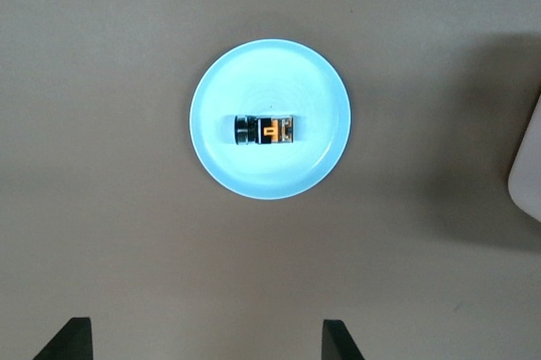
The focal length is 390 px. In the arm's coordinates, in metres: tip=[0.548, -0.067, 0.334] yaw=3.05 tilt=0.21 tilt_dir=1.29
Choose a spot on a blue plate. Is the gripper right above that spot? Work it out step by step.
Blue plate: at (221, 153)
Where the gripper would land: (233, 164)
Gap right in the image ≈ -0.015 m
Gap up in the image ≈ 0.015 m
Image right, in the arm's axes = (cos(yaw), sin(yaw)) = (cos(3.05), sin(3.05)) = (-0.996, 0.091)
Image up, in the arm's axes = (-sin(yaw), cos(yaw)) = (-0.091, -0.996)
Move = gap right * image right + gap up * image up = -0.015 * (-0.996, 0.091) + 0.015 * (-0.091, -0.996) = (0.014, -0.016) m
Target = tip + move = (0.548, -0.067) + (0.014, -0.016) = (0.562, -0.083) m
Length of the move = sqrt(0.014^2 + (-0.016)^2) = 0.021 m
Lined up (within 0.02 m)? 0.021 >= 0.02, so no
